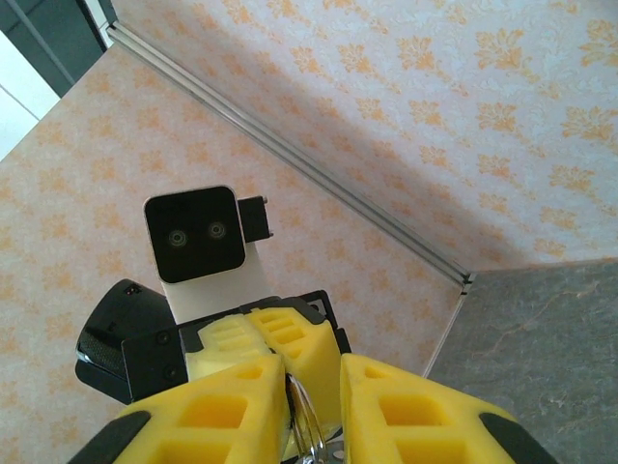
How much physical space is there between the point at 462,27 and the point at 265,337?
0.385m

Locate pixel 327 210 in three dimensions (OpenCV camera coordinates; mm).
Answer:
(34, -42, 857)

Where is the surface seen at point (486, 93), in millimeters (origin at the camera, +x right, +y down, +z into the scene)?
(200, -157, 433)

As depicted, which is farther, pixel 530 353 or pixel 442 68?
pixel 530 353

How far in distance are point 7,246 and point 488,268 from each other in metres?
0.959

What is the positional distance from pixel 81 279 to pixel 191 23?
1.690 feet

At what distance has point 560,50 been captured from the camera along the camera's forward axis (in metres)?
0.346

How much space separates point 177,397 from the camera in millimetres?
68

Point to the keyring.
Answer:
(306, 424)

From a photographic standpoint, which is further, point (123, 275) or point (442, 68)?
point (123, 275)

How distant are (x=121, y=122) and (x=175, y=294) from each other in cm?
73.5

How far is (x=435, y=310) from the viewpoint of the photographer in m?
0.881

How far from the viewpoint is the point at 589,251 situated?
56.8 cm

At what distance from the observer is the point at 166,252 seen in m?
0.174

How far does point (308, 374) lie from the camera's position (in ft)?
0.351

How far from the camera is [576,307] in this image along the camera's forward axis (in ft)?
1.787

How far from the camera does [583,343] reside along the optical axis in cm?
50.2

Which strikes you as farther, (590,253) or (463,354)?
(463,354)
